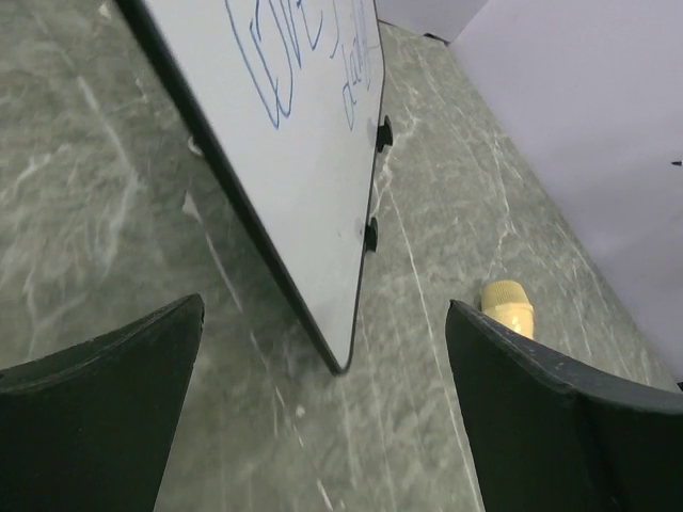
Checking the spot at pixel (176, 238) against the spot at pixel (306, 195), the farther from the camera turns out to be the spot at pixel (176, 238).
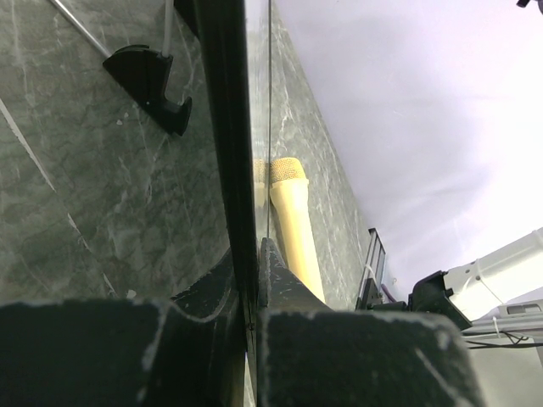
Checking the spot at pixel (109, 136) against the spot at pixel (428, 175), the farther from the camera turns out to be the spot at pixel (428, 175).
